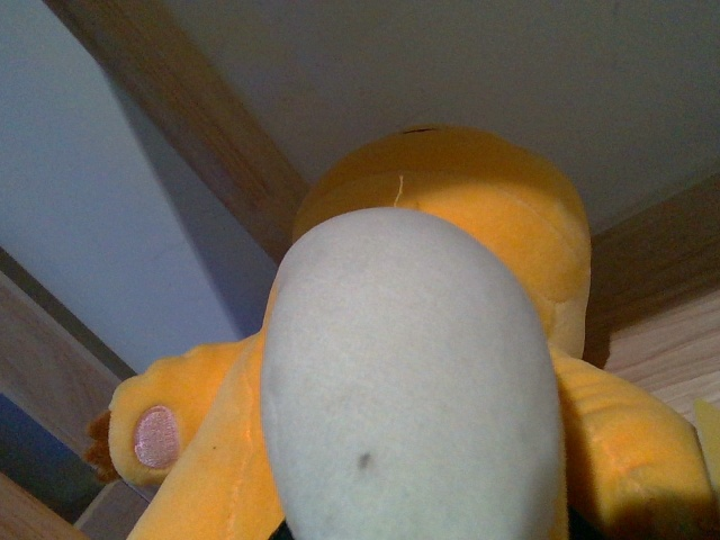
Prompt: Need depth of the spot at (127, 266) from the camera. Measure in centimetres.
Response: Somewhere near 38 cm.

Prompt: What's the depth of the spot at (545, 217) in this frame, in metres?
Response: Its depth is about 0.13 m.

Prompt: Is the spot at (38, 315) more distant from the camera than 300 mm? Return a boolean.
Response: True

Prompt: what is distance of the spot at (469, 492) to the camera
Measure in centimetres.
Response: Depth: 7 cm.

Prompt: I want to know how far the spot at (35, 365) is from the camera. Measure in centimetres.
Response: Around 37 cm.

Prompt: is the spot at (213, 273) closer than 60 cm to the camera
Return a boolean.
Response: True

